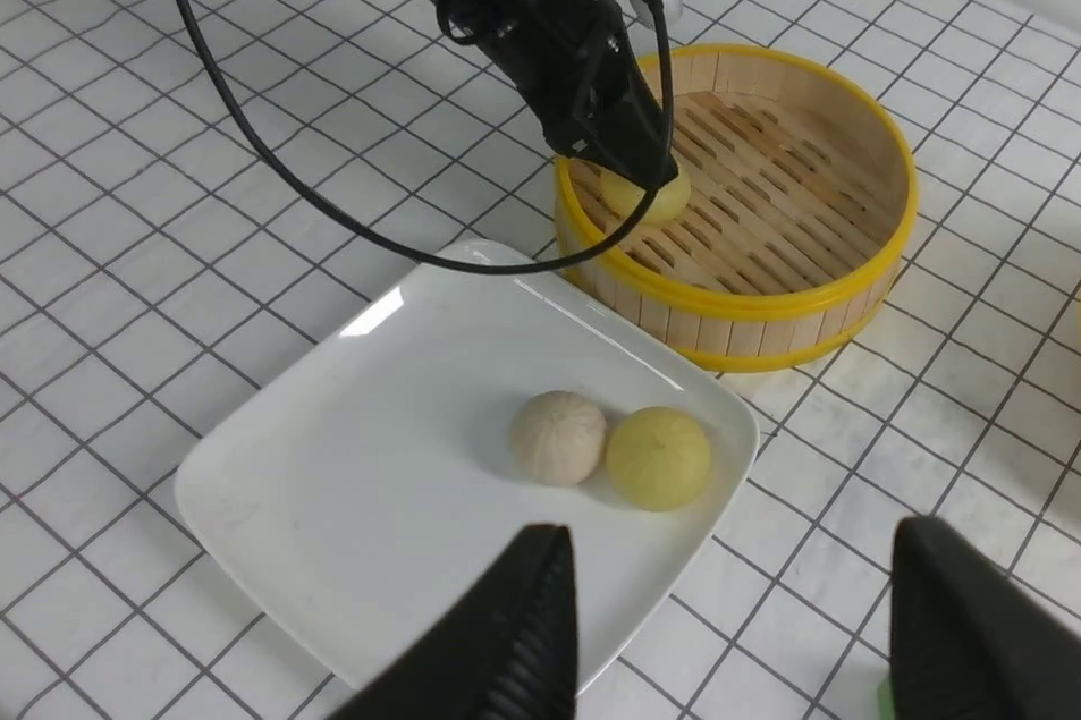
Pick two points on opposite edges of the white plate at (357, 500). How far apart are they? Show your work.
Physical span: about 24.1 cm
Edge pixels: (319, 657), (605, 308)
Span in pixels = sqrt((605 - 319)^2 + (657 - 308)^2) = 451 px
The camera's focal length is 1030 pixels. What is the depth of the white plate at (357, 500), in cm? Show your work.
Depth = focal length * physical span / span in pixels = 1030 * 24.1 / 451 = 55.0 cm
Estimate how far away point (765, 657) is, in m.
0.511
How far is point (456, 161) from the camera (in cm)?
70.6
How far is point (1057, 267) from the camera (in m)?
0.683
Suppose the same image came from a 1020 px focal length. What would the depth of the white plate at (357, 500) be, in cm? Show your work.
Depth = focal length * physical span / span in pixels = 1020 * 24.1 / 451 = 54.5 cm
